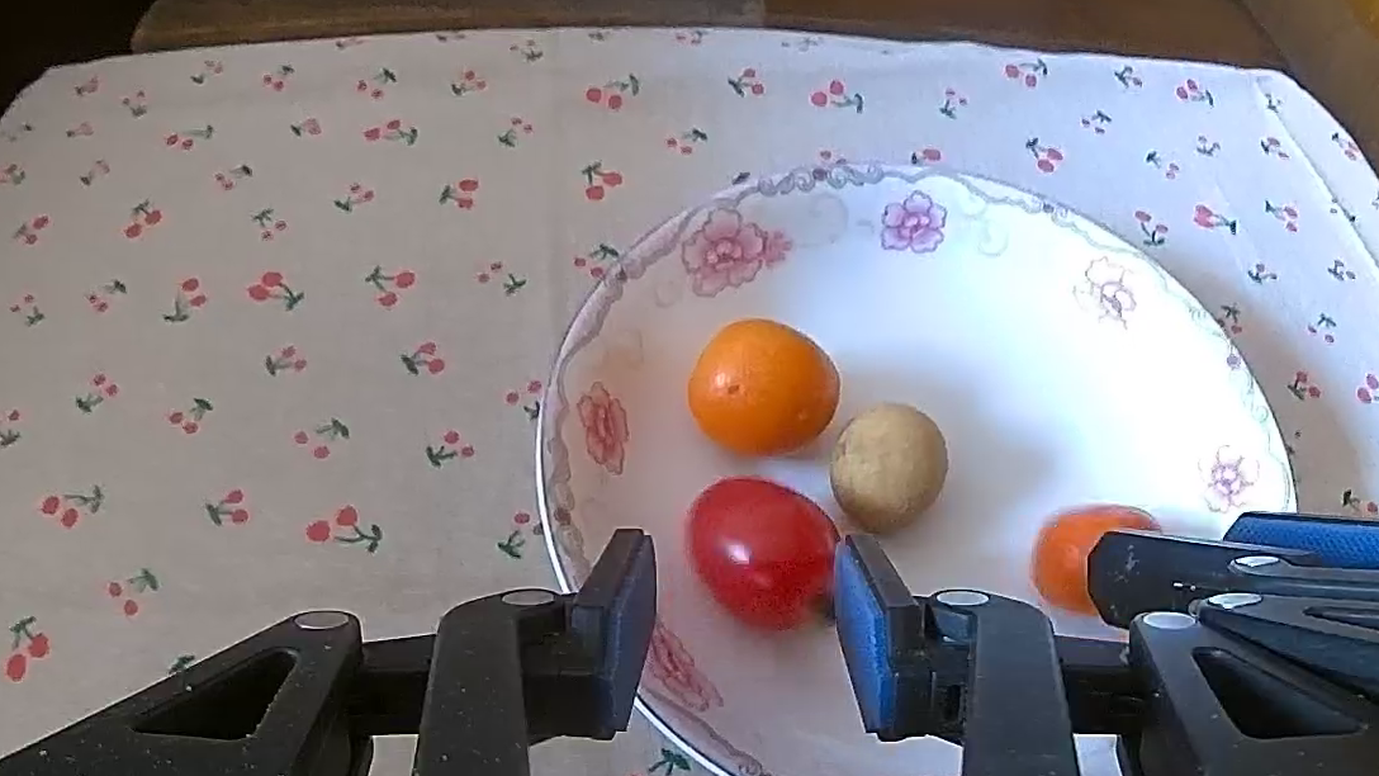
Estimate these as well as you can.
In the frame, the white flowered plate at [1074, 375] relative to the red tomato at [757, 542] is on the right.
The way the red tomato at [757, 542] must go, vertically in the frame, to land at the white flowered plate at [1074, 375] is up.
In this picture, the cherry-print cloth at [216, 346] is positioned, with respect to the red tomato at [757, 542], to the left.
